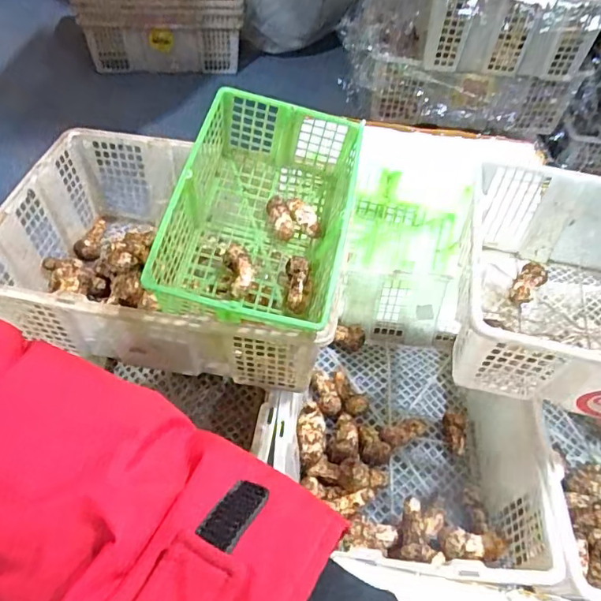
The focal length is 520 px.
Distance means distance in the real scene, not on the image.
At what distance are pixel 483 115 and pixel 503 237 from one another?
414mm

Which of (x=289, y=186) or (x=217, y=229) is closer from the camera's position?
(x=217, y=229)

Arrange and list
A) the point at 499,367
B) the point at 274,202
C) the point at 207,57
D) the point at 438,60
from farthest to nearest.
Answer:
the point at 207,57 → the point at 438,60 → the point at 274,202 → the point at 499,367

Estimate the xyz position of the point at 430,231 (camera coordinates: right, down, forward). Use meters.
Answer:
(0.261, -0.139, 1.057)

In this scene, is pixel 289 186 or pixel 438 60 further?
pixel 438 60

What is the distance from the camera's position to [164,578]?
0.226 metres

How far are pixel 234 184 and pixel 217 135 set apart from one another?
0.074m

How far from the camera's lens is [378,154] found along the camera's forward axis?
3.761 feet

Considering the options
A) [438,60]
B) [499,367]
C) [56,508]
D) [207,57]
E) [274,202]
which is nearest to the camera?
[56,508]

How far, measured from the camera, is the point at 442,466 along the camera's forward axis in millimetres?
846

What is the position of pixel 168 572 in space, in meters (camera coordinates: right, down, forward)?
(-0.057, 0.117, 0.226)

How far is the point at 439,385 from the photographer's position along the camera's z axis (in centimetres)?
93.2

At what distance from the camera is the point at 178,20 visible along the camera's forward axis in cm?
148.1

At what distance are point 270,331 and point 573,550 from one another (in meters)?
0.442

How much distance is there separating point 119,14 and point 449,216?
43.74 inches

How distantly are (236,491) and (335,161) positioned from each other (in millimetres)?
638

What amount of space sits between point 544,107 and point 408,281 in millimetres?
558

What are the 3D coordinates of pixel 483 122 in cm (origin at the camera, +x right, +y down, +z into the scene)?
(41.3, -40.1, 118.1)

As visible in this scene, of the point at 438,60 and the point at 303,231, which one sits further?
the point at 438,60

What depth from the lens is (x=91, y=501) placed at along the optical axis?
0.237m

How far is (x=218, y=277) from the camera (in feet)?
2.304

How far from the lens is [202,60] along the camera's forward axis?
5.251 ft

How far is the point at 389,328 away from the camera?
3.267 ft
